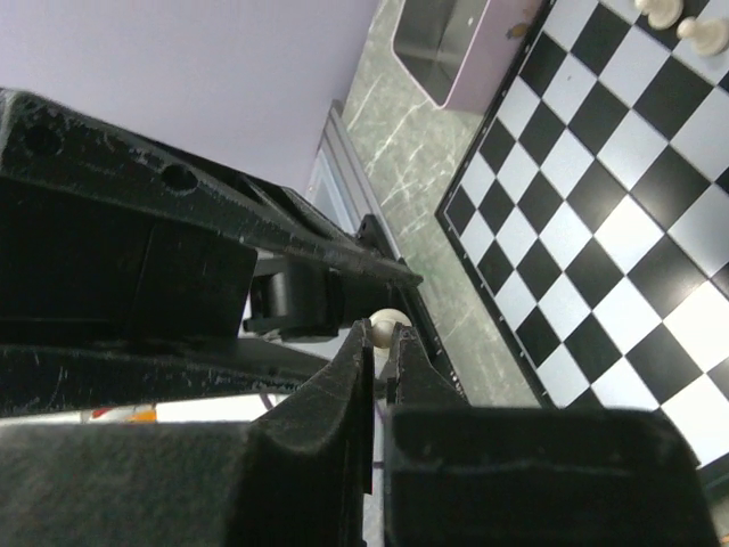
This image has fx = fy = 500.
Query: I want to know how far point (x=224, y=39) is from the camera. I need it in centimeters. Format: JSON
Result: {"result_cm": 58.1}
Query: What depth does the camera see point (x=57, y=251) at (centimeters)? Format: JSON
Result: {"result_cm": 15.0}
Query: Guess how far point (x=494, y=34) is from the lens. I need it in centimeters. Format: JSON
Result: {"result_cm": 32.4}
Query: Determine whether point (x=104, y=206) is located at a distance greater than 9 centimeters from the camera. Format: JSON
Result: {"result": true}
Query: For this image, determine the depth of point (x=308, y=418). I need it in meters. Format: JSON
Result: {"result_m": 0.076}
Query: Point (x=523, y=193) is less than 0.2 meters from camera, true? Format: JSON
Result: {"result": false}
